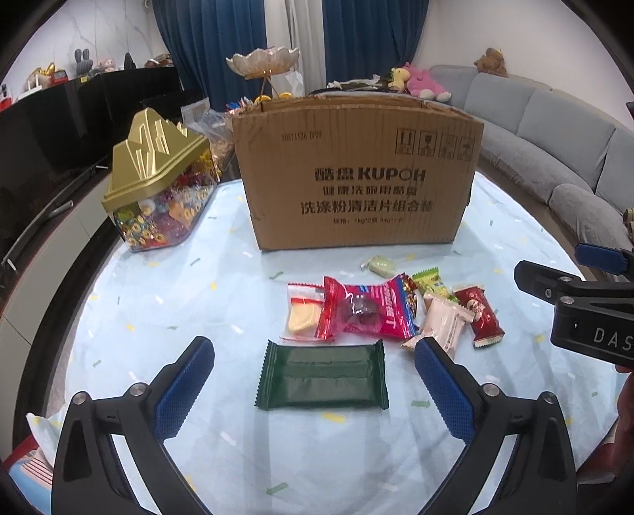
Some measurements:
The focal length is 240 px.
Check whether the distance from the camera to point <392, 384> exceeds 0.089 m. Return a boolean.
True
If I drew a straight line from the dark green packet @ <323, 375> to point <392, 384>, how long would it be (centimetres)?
5.2
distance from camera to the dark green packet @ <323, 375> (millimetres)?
162
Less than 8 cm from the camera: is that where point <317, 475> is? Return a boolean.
False
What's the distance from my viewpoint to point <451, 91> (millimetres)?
1534
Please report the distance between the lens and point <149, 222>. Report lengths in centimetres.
26.8
